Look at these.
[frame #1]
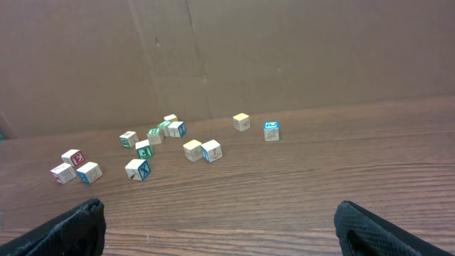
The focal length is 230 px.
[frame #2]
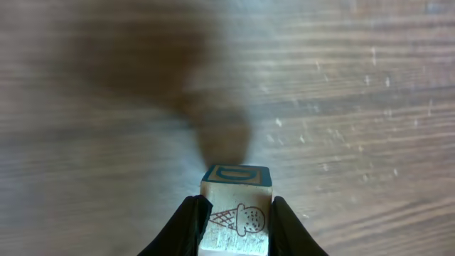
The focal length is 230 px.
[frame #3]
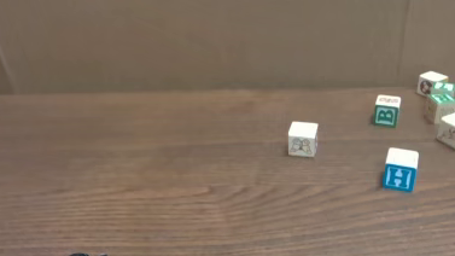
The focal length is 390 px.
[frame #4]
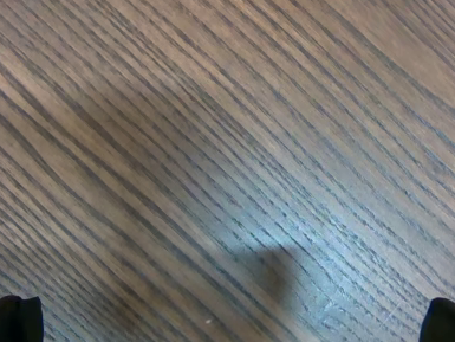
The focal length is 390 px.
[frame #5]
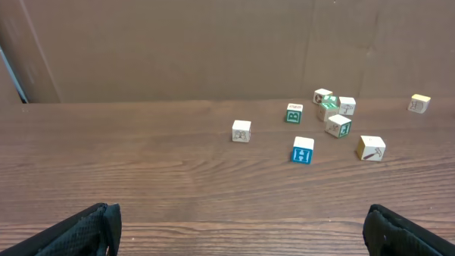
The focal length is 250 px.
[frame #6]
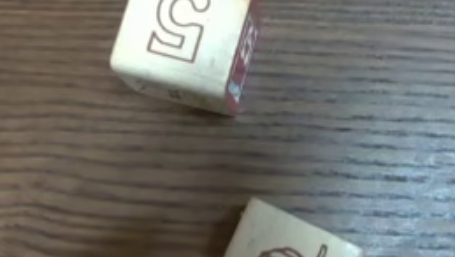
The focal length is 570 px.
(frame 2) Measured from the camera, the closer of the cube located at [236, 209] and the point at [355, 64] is the cube located at [236, 209].
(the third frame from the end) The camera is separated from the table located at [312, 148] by 16 cm.
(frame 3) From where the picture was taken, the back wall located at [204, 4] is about 61 cm away.
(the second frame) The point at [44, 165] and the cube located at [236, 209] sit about 11 cm from each other.
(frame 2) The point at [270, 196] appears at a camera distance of 9 cm.
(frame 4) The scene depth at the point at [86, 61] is 15 cm.
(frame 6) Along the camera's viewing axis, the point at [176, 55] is 14 cm out.
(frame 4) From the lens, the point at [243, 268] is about 15 cm away.
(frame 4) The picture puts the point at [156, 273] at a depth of 14 cm.
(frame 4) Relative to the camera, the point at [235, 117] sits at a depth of 16 cm.
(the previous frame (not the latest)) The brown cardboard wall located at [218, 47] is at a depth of 59 cm.
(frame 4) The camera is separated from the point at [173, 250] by 14 cm.
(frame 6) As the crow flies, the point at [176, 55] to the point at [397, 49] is 7 cm.
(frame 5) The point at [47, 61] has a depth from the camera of 65 cm.
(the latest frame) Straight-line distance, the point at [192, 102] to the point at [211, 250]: 4 cm.
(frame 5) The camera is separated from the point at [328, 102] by 52 cm.
